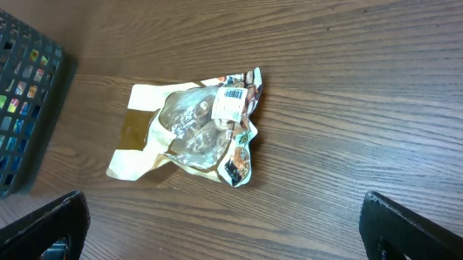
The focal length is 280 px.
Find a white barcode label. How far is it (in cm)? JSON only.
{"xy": [231, 104], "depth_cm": 35.8}
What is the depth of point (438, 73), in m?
0.279
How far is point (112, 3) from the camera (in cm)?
66.5
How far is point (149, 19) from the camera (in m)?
0.564
